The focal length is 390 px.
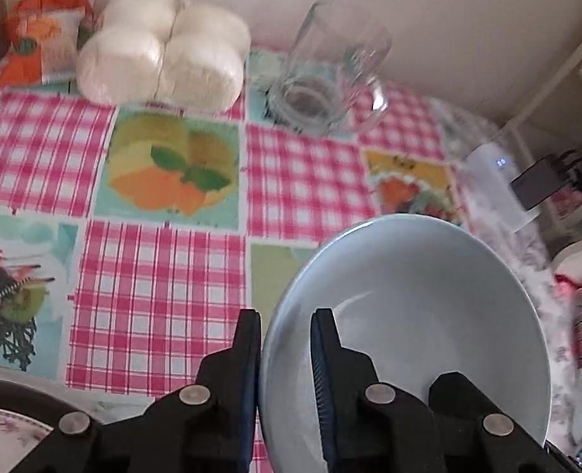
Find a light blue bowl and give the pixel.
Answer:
(423, 293)

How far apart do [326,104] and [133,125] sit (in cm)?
18.0

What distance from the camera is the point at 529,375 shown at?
12.8 cm

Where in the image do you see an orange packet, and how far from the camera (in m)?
(46,40), 0.274 m

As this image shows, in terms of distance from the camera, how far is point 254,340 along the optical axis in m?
0.103

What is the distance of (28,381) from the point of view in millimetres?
153

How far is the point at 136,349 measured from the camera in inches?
9.39

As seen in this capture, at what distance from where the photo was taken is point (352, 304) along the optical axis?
14.2 cm

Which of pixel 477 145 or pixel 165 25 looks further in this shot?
pixel 477 145

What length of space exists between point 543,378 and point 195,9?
1.248 ft

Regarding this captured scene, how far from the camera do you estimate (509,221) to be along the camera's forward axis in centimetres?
43.7

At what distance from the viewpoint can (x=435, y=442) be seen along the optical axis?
0.206 ft

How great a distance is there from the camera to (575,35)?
1.429 ft

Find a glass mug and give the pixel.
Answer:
(328, 71)

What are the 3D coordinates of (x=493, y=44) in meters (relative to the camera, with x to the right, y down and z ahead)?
(0.303, -0.281, 0.471)

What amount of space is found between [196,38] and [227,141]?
98mm

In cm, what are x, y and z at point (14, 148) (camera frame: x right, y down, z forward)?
(-23.3, -7.2, 26.2)

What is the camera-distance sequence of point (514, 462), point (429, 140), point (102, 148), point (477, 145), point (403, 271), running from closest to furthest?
1. point (514, 462)
2. point (403, 271)
3. point (102, 148)
4. point (429, 140)
5. point (477, 145)

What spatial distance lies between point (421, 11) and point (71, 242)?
1.587 feet
